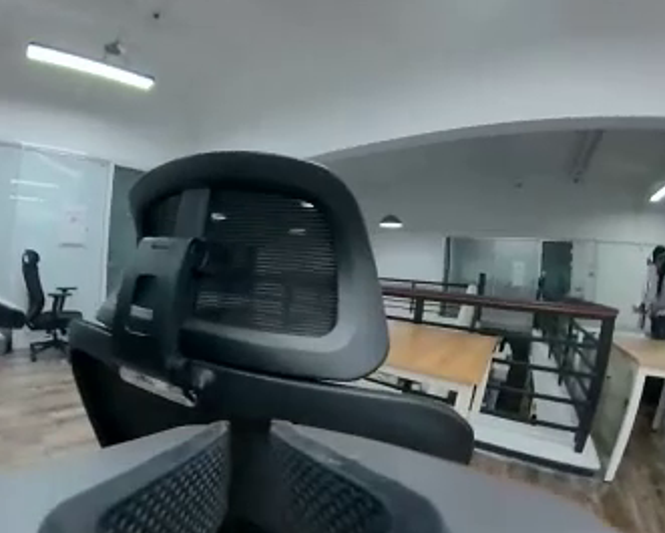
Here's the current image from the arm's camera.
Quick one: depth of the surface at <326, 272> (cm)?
That's 26.4 cm.
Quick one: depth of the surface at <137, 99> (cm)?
That's 321.9 cm.
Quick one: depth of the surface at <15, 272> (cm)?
That's 212.1 cm.
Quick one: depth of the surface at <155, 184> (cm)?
That's 27.1 cm.
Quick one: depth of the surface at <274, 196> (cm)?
That's 25.9 cm.
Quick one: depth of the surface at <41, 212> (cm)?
That's 235.5 cm.
